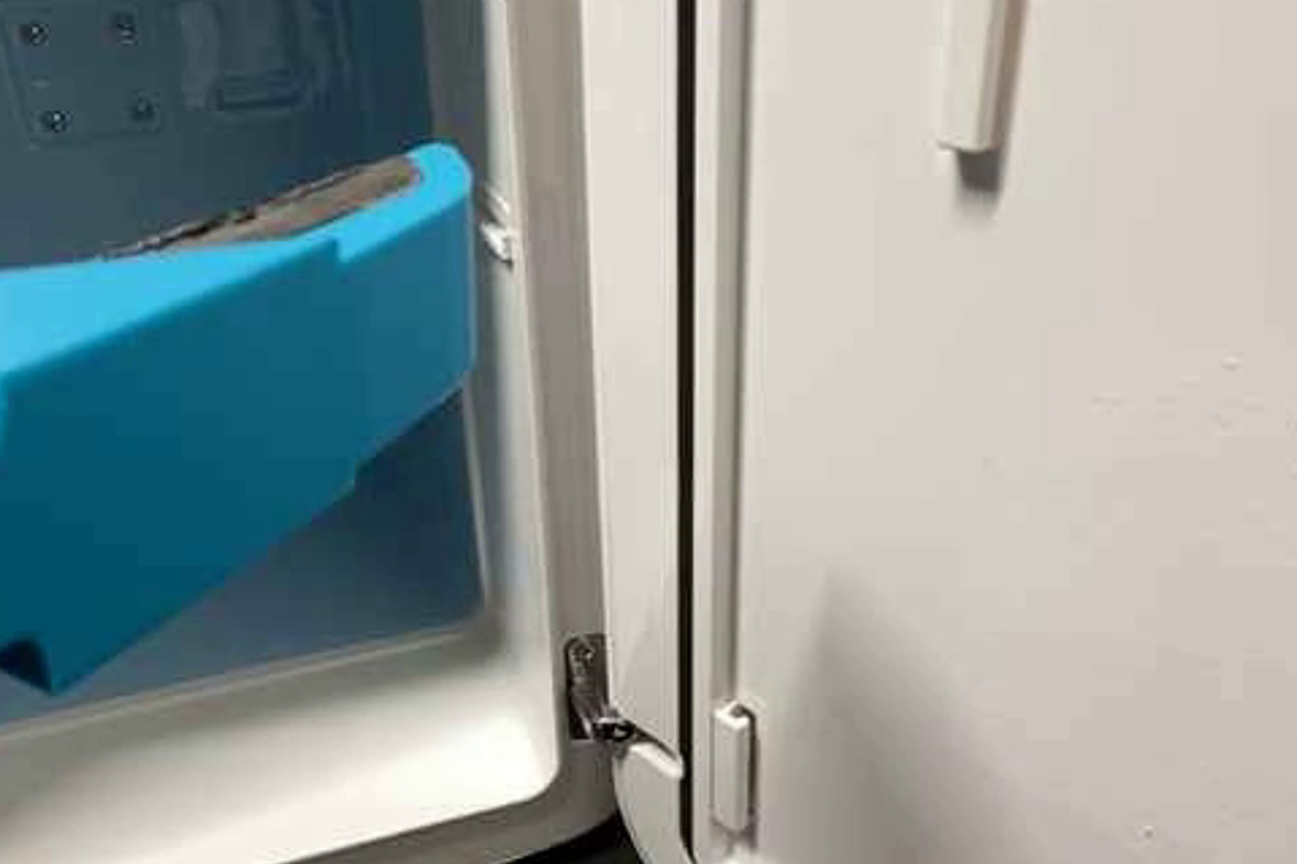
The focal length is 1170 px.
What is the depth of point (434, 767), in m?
0.343
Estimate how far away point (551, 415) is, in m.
0.282
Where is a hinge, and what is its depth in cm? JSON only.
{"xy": [597, 721], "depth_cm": 31.2}
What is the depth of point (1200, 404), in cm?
17.2
